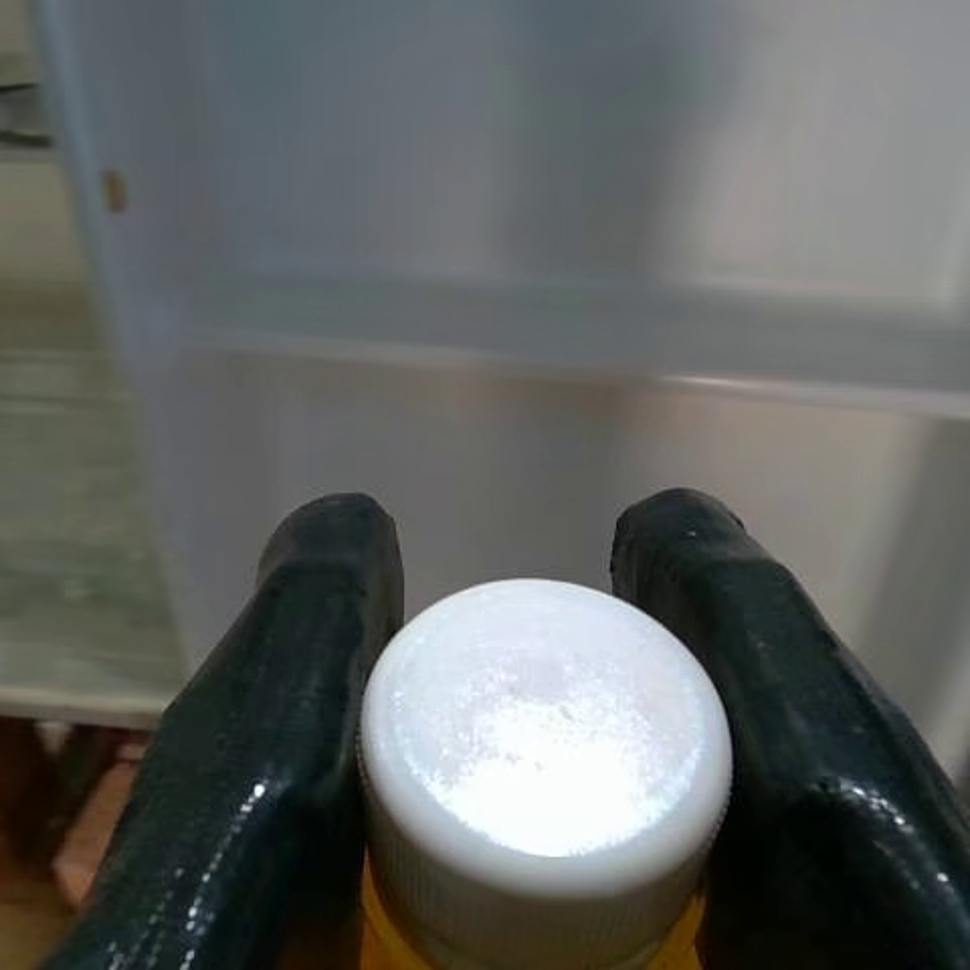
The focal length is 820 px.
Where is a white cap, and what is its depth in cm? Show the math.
Location: (544, 746)
Opposite edges: (364, 774), (728, 774)
Size in the image = 728 − 364 = 364 px
True size ≈ 2.7 cm
Depth = focal length × true size ÷ size in the image = 820 × 2.7 ÷ 364 = 6.1 cm
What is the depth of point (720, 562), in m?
0.076
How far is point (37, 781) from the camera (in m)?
0.809
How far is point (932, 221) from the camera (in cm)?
26.2
